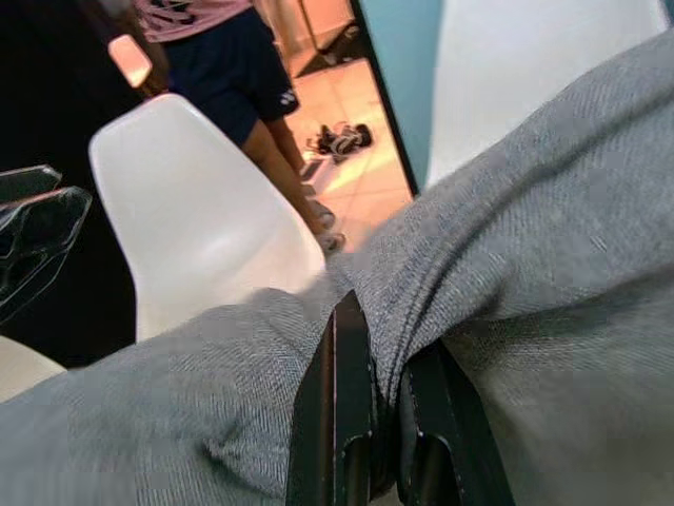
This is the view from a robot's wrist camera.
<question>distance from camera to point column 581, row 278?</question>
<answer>8.5 cm</answer>
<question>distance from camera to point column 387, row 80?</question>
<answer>79.4 cm</answer>
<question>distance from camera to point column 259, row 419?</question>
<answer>9.2 cm</answer>
